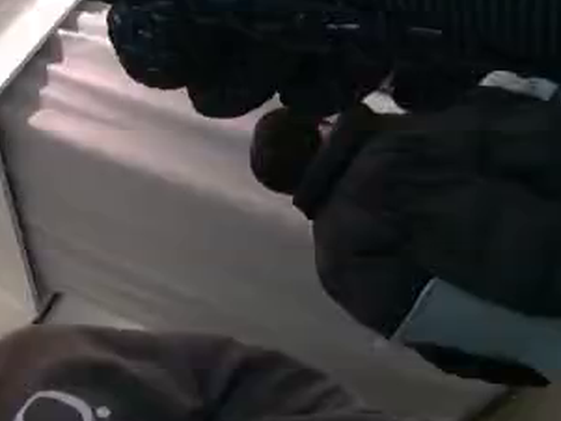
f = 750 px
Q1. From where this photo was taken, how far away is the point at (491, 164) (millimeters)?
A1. ~1372 millimeters

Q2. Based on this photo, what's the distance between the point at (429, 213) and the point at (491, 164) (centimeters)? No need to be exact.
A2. ~14 centimeters

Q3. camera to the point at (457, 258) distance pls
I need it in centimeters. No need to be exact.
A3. ~134 centimeters

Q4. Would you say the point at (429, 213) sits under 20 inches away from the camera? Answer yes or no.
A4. no

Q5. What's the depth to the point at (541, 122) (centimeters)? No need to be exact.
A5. ~139 centimeters

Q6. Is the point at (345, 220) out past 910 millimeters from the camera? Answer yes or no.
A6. yes

